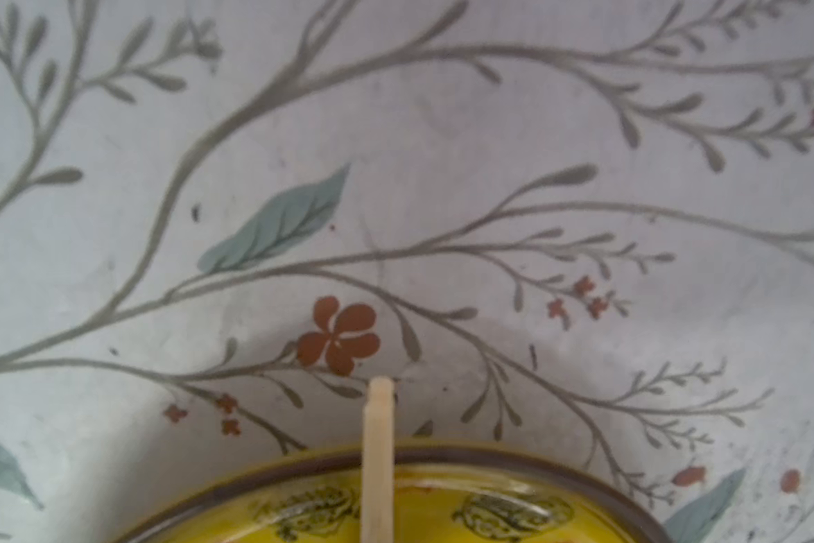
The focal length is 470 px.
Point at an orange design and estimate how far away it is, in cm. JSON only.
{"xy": [328, 340], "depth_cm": 9.0}
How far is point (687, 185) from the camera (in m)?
0.088
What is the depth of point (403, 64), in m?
0.074
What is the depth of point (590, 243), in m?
0.089
